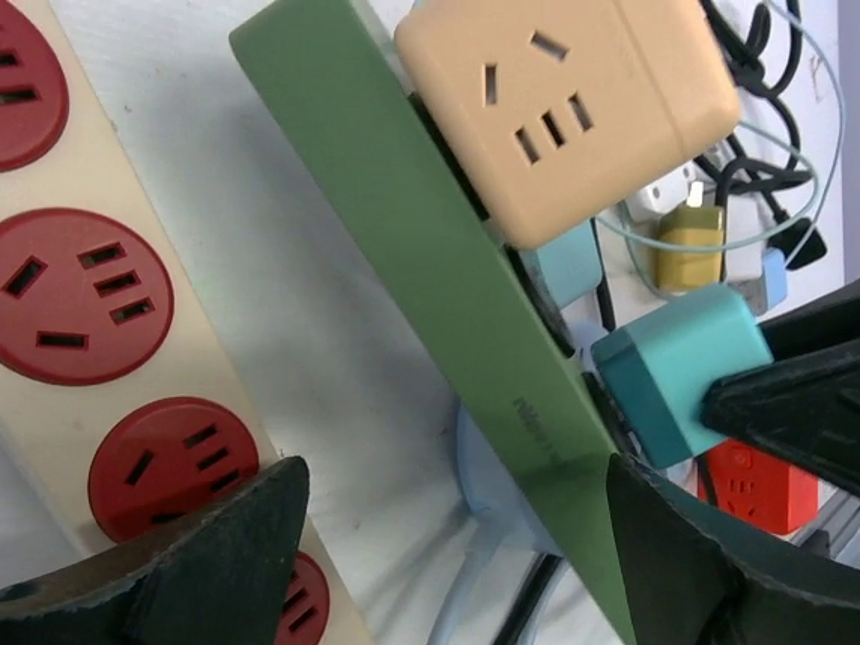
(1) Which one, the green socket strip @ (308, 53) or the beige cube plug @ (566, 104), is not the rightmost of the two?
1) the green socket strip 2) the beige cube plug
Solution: 1) the green socket strip
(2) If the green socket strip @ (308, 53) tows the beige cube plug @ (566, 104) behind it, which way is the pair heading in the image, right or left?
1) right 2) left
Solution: 2) left
